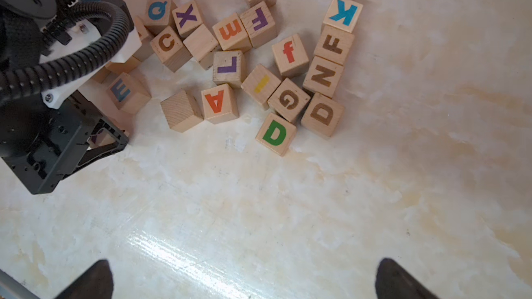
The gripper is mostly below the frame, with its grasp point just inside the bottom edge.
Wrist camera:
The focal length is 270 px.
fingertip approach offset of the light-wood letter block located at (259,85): 8 in
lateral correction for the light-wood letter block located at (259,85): right
